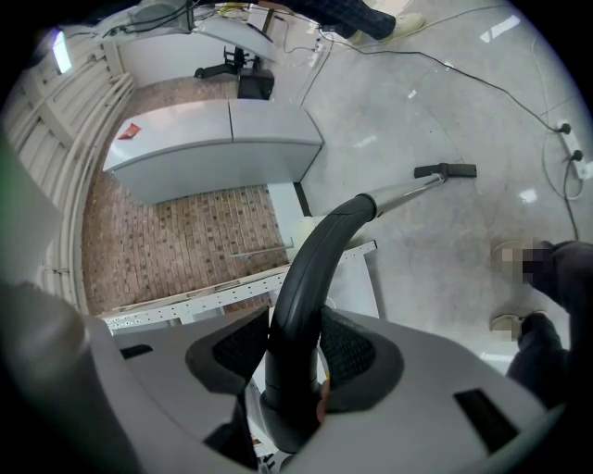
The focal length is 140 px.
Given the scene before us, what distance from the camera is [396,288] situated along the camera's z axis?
2.278 ft

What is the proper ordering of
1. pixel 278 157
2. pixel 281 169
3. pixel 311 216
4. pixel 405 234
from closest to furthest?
pixel 405 234, pixel 278 157, pixel 281 169, pixel 311 216

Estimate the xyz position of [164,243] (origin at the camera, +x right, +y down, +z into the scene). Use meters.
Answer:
(-1.082, 0.035, 0.912)

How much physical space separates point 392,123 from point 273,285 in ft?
3.050

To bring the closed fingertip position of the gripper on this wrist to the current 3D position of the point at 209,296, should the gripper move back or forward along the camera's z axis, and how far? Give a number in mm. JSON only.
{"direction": "forward", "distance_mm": 327}

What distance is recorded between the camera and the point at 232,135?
0.672 meters

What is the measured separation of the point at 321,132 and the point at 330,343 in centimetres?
125.4

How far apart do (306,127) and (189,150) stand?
0.814 meters

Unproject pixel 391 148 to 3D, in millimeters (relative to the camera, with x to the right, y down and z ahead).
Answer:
(476, -451, 539)

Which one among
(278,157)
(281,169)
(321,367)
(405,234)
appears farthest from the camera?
(281,169)

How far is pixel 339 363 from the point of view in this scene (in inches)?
2.92

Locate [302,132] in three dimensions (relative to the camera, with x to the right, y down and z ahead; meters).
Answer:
(0.053, -0.763, 0.856)

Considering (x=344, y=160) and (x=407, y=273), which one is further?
(x=344, y=160)

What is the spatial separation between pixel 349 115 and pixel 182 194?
136.7 centimetres

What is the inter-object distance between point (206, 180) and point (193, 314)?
94.6 centimetres

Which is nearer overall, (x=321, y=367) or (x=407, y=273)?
(x=321, y=367)

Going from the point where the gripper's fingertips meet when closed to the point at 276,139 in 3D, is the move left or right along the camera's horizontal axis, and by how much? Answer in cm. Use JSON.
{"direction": "left", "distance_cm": 11.2}

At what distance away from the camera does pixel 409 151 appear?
470 millimetres

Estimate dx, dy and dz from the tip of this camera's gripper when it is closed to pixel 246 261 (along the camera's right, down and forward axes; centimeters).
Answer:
(-39.6, 13.0, 102.4)

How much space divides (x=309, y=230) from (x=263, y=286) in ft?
1.132

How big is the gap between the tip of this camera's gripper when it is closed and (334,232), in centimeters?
7.0

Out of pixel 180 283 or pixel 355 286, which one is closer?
pixel 355 286

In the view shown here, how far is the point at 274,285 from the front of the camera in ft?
1.732

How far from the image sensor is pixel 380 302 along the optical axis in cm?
81.4

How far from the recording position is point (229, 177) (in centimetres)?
99.6

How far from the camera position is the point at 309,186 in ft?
4.165

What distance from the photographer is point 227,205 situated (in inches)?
45.73
